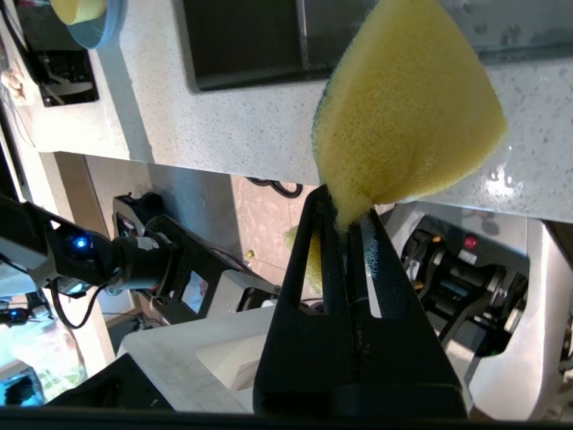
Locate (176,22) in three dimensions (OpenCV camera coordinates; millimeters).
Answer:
(-132, -233, 470)

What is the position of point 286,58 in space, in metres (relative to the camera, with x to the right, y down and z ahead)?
(0.000, -0.240, 0.591)

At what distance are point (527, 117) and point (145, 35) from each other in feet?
1.58

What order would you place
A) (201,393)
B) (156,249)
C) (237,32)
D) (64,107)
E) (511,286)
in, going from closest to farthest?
(201,393)
(237,32)
(156,249)
(64,107)
(511,286)

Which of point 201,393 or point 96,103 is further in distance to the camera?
point 96,103

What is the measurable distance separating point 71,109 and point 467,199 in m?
0.79

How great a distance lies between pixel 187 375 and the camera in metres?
0.32

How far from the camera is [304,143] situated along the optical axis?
38.2 centimetres

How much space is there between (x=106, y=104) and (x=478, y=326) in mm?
1066

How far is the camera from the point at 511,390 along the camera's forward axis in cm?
93.6

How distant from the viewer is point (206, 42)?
0.50 metres

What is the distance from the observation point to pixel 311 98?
1.175 feet

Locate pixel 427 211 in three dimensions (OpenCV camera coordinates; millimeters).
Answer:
(366, -11, 989)

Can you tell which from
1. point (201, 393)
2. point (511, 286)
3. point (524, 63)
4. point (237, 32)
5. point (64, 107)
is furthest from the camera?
point (511, 286)

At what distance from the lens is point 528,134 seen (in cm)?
24.1

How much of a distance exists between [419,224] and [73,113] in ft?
2.77

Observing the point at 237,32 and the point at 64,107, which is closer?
the point at 237,32

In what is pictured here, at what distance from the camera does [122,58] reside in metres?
0.59

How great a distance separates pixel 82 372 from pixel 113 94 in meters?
1.27

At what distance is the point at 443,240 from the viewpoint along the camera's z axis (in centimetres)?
99.7

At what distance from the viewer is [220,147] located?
480 mm

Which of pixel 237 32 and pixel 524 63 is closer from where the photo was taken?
pixel 524 63

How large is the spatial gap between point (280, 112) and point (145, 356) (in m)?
0.26
